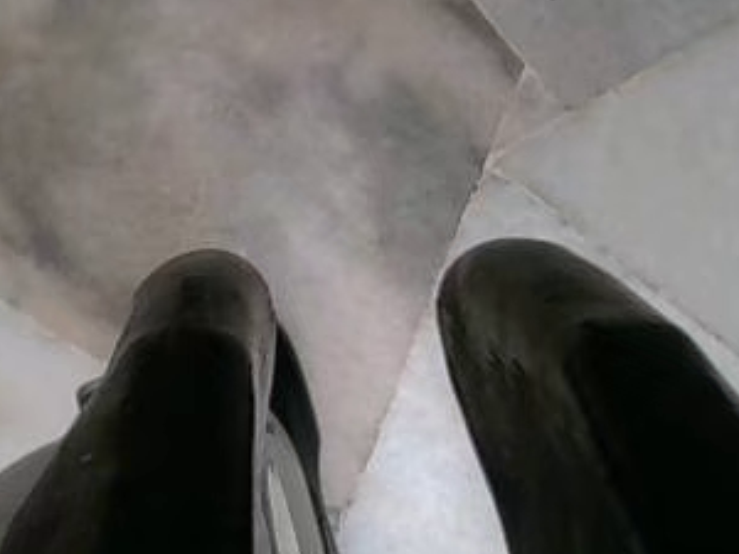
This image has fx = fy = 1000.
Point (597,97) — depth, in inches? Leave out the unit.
24.9
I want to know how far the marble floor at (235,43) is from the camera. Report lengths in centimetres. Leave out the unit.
60.7
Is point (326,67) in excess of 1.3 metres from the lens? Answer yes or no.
no
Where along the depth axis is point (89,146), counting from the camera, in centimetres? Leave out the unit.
60.1
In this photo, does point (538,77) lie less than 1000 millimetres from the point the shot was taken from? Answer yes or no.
yes
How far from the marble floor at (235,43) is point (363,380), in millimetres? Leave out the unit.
223
